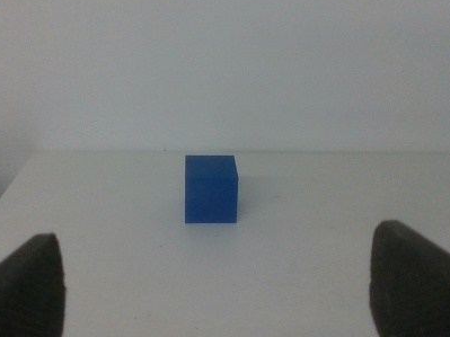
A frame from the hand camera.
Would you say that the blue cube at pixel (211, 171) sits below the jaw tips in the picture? No.
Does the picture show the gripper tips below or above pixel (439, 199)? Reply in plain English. In the picture, the gripper tips are below pixel (439, 199).
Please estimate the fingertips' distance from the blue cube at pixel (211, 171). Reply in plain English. The Euclidean distance from the gripper fingertips to the blue cube at pixel (211, 171) is 366 mm.
